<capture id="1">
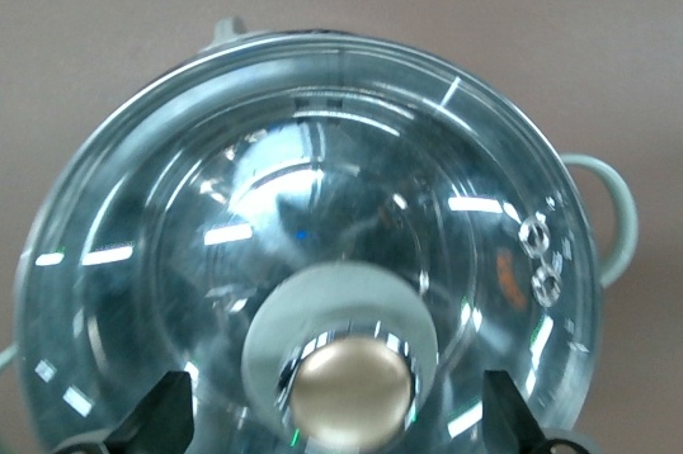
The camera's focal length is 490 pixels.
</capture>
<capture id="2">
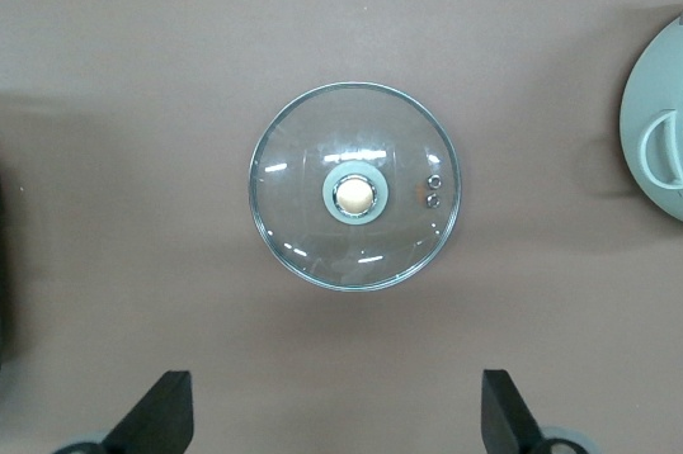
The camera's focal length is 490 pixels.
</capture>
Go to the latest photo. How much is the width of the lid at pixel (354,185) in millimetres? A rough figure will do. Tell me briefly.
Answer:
Approximately 239 millimetres.
